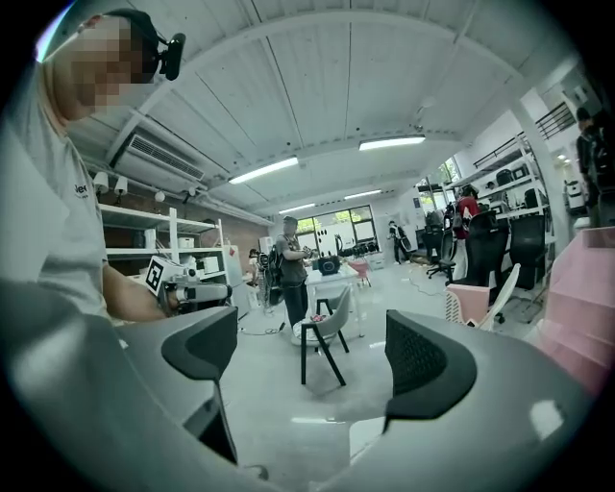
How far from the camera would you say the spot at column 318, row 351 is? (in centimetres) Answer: 136.5
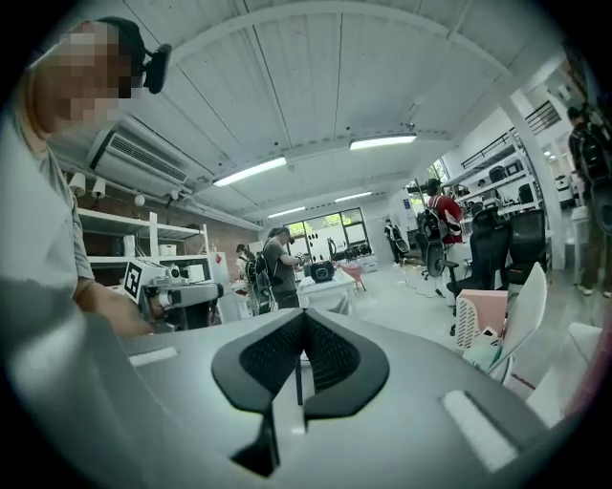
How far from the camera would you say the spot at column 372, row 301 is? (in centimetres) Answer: 237.5
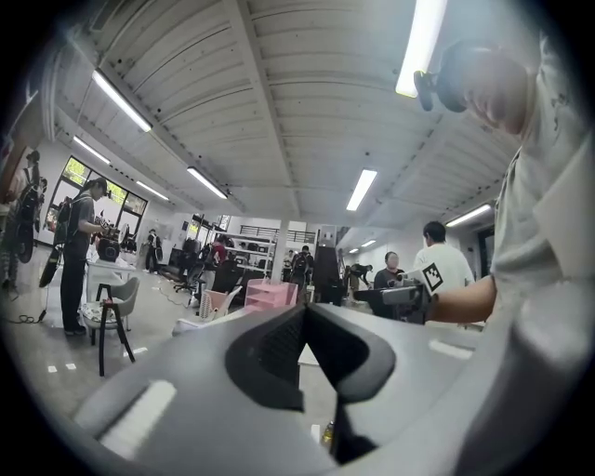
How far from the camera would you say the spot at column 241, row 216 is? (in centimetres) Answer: 466.5
